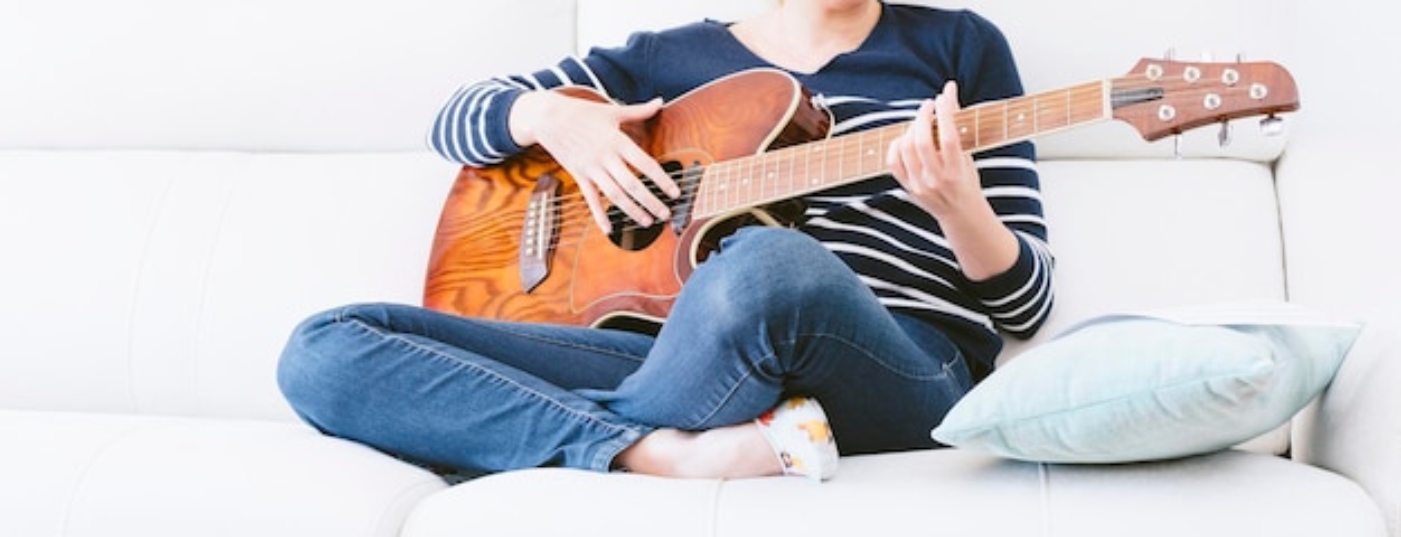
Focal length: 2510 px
The segment joining the teal throw pillow seen at [1153, 385] and the guitar bridge seen at [540, 231] has a length of 3 feet.
The range from the camera to the acoustic guitar seen at [746, 180] is 9 feet.
The camera is separated from the guitar bridge seen at [540, 231] by 10 feet.
Looking through the camera, the teal throw pillow seen at [1153, 385] is about 8 feet away.
Measured in 3D, the distance from the acoustic guitar seen at [746, 180] to the surface at [117, 314] is 3 feet.
